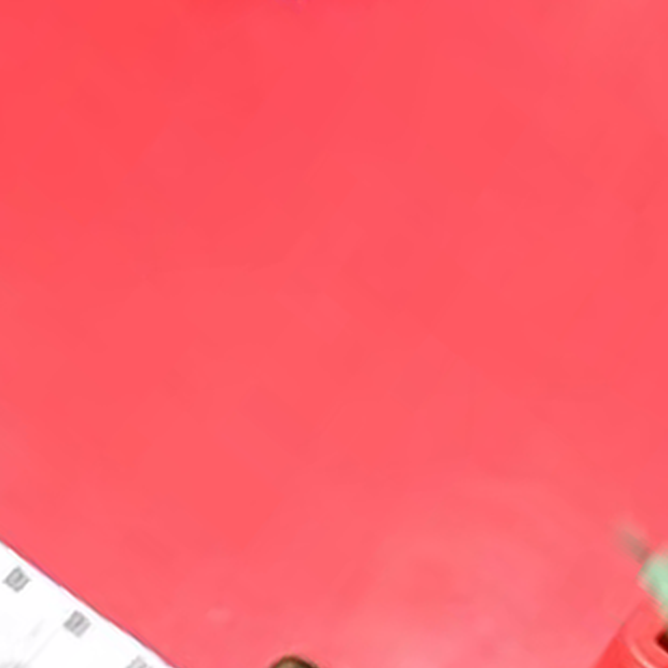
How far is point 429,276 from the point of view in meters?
0.857

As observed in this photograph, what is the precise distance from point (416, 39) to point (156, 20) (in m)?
0.185

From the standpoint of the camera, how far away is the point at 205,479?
0.785 m

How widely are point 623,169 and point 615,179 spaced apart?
0.010 metres

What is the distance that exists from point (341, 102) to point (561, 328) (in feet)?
0.723

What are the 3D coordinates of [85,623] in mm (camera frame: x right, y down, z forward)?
(-124, 146, 712)

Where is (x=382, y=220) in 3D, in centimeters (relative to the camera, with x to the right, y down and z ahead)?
(3.1, -6.9, 88.0)

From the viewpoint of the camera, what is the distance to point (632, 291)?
2.862ft

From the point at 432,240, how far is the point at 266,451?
0.586ft

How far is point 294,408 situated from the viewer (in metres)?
0.800

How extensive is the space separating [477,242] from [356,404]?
147 mm

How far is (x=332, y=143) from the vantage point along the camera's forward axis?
0.923 metres

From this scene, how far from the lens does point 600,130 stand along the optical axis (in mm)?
939

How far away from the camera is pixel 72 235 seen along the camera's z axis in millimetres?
897

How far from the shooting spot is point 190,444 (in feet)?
2.628

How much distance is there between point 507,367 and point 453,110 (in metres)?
0.204

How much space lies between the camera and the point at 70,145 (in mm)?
957

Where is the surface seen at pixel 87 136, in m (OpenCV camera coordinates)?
(-0.161, -0.129, 0.957)
